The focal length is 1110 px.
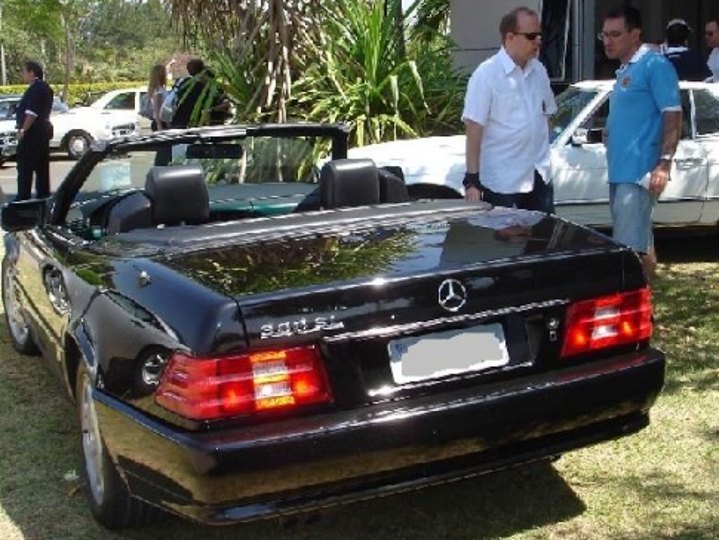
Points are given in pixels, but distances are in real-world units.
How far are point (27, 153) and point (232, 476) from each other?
996cm

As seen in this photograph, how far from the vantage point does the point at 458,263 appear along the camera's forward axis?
350cm

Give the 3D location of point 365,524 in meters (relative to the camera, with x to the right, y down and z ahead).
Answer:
(0.02, 0.89, 3.90)

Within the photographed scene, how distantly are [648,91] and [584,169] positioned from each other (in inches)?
96.0

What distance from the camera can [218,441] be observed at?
316 centimetres

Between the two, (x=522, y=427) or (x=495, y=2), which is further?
(x=495, y=2)

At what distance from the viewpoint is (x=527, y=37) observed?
551cm

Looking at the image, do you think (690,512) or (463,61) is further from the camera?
(463,61)

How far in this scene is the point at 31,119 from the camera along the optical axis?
40.0 feet

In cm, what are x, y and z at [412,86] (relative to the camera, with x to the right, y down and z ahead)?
(51, -176, 1064)

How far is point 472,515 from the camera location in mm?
3940

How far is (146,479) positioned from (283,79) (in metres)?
7.69

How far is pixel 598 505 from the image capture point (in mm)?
3973

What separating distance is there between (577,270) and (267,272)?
3.30ft

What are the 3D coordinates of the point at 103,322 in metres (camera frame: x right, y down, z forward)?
(-0.86, 0.18, 3.73)

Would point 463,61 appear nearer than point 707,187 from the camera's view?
No

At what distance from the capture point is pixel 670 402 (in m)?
4.99

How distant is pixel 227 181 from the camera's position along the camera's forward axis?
5.00 meters

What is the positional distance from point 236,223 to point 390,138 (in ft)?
21.0

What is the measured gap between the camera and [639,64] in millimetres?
5588

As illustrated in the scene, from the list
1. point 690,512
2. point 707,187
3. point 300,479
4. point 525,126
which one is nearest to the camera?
point 300,479

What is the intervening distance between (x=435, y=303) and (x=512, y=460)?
1.89ft

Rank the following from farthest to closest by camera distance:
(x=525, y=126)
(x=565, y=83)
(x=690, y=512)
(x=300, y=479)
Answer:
(x=565, y=83) → (x=525, y=126) → (x=690, y=512) → (x=300, y=479)
